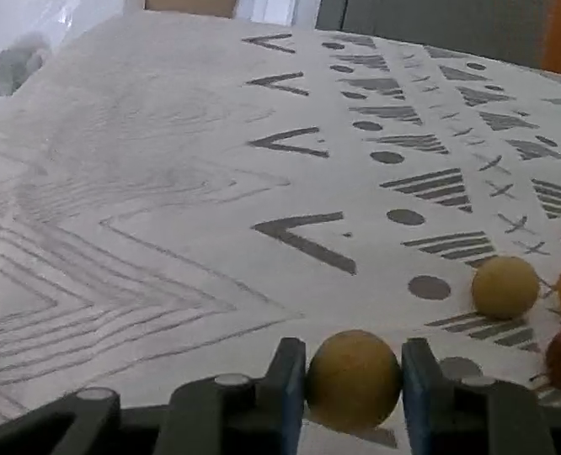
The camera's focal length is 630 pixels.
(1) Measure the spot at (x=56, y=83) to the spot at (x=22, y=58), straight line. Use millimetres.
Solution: 1354mm.
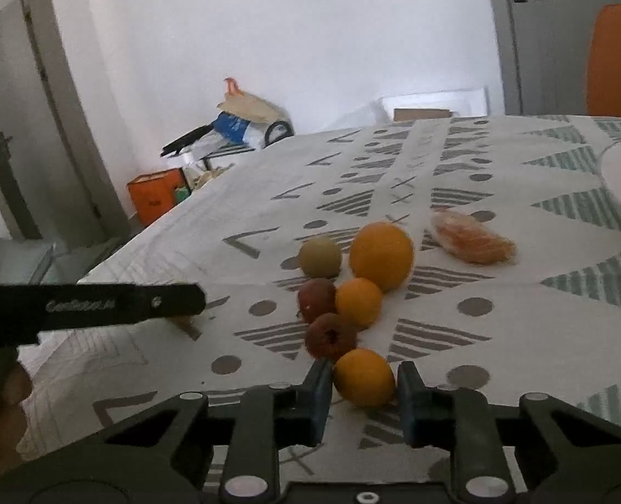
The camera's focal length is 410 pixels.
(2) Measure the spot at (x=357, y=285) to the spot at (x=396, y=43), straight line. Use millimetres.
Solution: 1618mm.
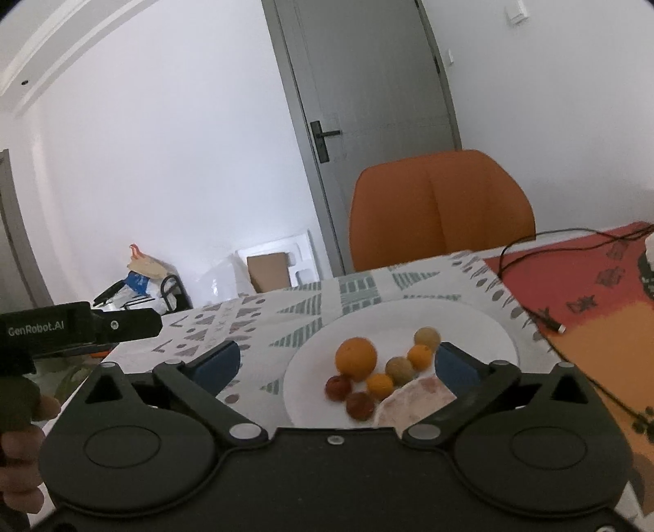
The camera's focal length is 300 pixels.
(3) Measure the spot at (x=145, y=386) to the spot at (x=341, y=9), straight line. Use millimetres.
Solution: 1885mm.
